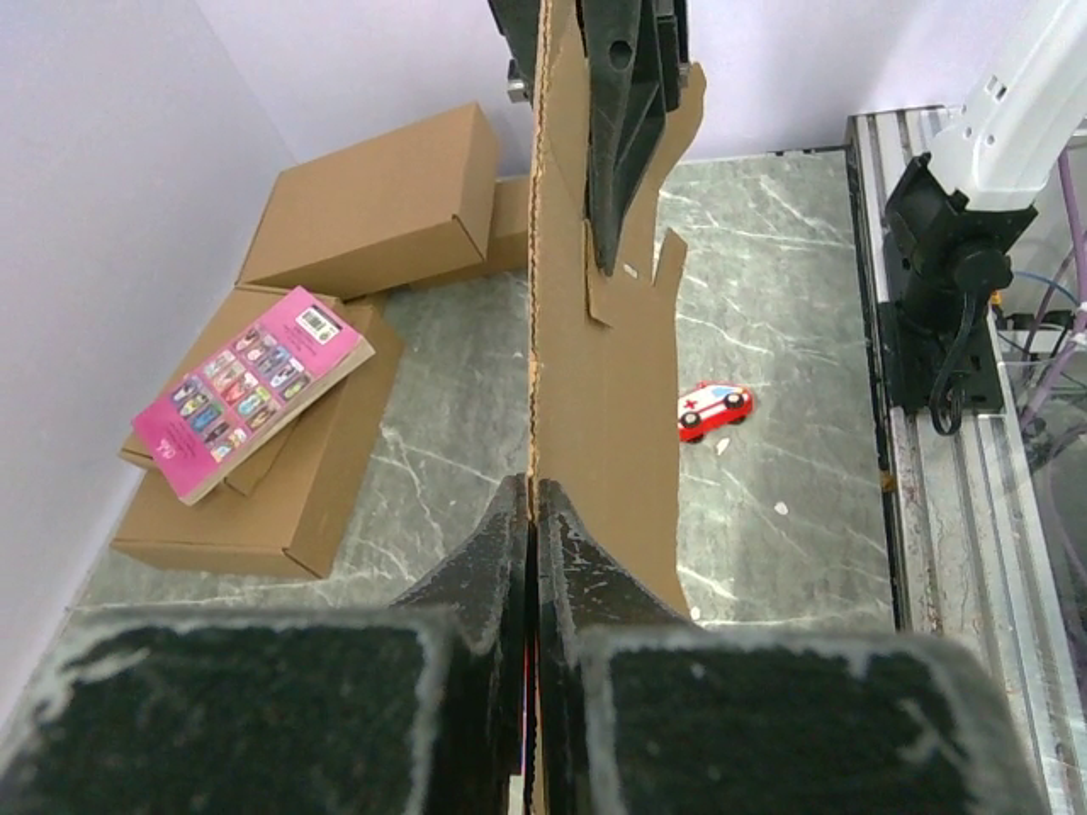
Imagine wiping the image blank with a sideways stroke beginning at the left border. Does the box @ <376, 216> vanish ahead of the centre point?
Yes.

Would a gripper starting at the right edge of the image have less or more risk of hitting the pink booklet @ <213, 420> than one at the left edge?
Less.

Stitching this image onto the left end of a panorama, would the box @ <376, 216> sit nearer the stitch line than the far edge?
No.

